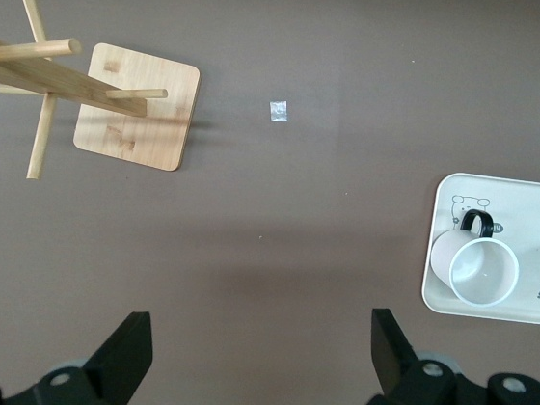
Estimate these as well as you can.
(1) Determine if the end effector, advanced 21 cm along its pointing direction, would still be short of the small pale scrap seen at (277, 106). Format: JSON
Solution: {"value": true}
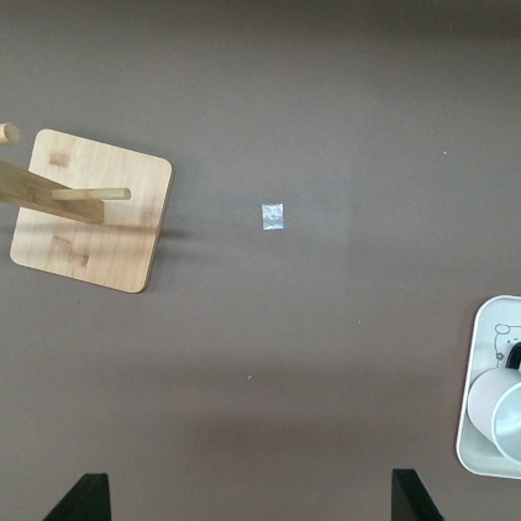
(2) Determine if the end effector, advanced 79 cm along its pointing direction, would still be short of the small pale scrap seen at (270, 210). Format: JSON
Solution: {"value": false}
